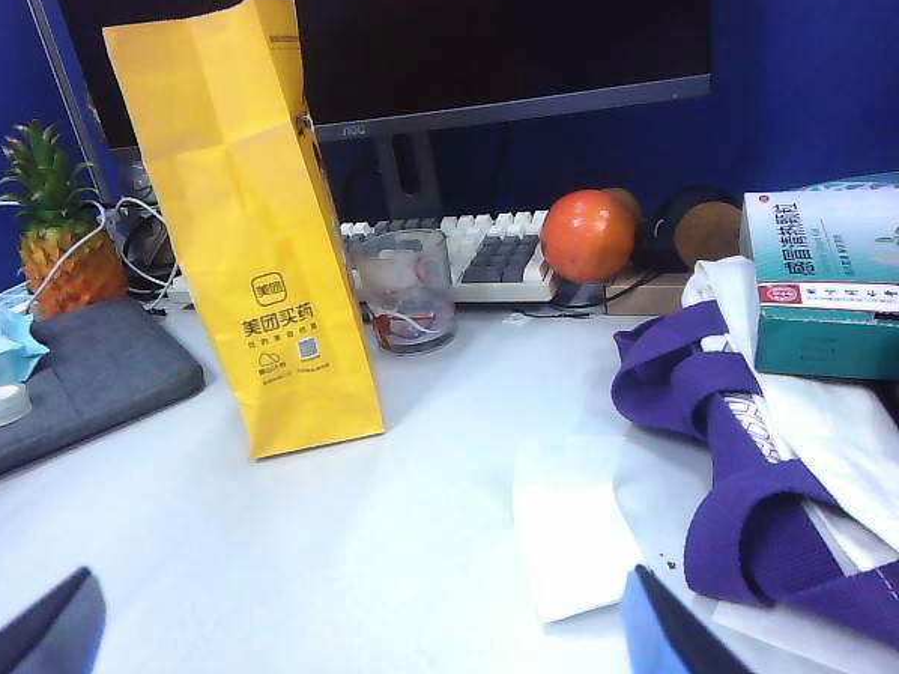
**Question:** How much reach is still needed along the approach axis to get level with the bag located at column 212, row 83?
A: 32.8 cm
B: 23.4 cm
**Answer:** A: 32.8 cm

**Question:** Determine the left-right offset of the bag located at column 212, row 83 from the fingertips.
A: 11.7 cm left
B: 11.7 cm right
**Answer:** A: 11.7 cm left

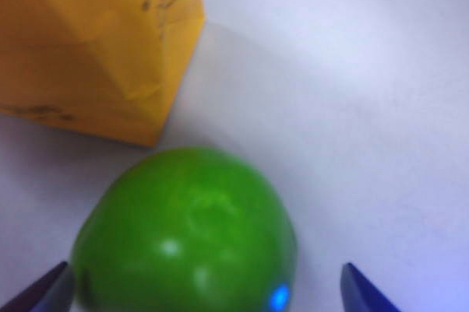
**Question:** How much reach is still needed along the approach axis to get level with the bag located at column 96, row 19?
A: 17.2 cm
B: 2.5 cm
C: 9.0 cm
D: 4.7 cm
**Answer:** D: 4.7 cm

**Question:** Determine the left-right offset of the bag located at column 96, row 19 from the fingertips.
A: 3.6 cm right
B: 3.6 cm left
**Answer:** B: 3.6 cm left

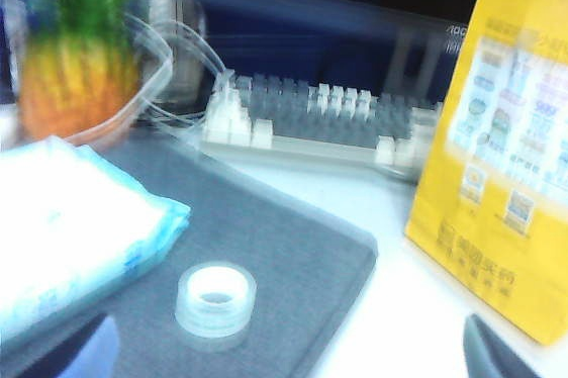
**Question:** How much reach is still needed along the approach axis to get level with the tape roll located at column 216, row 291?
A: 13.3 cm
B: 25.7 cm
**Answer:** A: 13.3 cm

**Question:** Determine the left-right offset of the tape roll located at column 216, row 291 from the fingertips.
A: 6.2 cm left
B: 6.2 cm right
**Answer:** A: 6.2 cm left

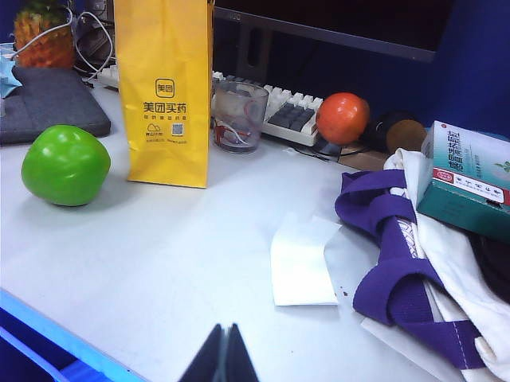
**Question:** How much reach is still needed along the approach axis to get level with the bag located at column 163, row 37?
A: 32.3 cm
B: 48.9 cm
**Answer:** A: 32.3 cm

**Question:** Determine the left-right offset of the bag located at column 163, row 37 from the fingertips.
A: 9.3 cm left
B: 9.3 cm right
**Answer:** A: 9.3 cm left

